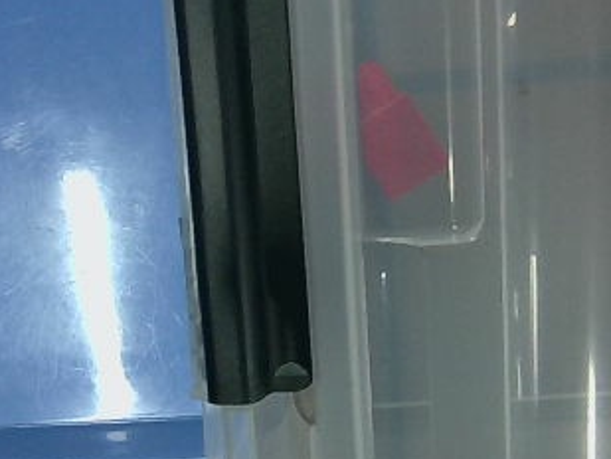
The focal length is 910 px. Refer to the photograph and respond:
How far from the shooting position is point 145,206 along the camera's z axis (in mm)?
436

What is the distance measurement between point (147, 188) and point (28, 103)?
6.7 cm

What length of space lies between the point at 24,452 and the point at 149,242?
0.395ft

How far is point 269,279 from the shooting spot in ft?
0.906

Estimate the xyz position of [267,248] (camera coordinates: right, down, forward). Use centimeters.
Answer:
(-1.1, 0.6, 27.4)

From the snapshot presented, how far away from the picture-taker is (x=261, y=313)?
0.903 ft

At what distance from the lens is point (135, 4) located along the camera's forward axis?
423 mm

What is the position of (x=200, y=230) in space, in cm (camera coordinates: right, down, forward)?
(-3.1, 0.0, 26.9)

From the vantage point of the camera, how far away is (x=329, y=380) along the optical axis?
0.280 meters

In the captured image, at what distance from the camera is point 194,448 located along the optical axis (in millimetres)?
439

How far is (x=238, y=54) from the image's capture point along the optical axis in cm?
26.3

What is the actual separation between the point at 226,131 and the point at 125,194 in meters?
0.182

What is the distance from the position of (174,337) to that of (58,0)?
167 mm

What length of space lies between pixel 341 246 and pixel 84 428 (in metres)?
0.233

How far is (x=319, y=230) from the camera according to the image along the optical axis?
0.274m

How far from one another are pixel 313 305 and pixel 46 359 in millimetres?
214

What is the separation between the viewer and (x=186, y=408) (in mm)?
451

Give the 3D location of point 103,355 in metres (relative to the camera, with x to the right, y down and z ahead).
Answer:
(-0.099, 0.062, 0.445)
